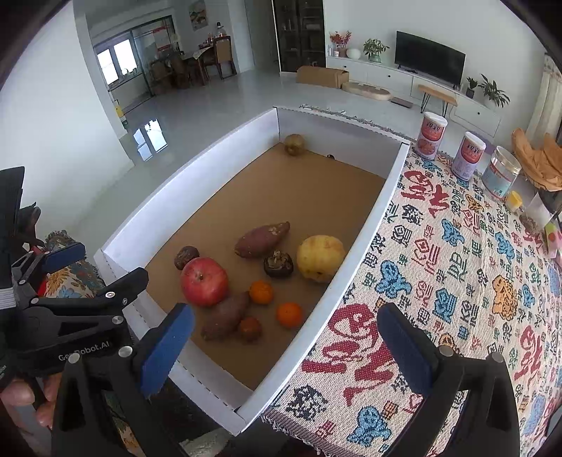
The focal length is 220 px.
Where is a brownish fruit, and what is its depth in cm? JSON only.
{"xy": [294, 143], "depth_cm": 42.8}
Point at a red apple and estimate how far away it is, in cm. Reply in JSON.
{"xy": [203, 281], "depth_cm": 24.9}
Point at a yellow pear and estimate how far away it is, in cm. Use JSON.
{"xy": [321, 257], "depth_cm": 24.6}
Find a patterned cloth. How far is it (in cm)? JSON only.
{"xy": [457, 268], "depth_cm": 28.2}
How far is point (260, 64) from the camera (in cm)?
317.8
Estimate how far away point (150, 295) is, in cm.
29.8
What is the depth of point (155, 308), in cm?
26.2
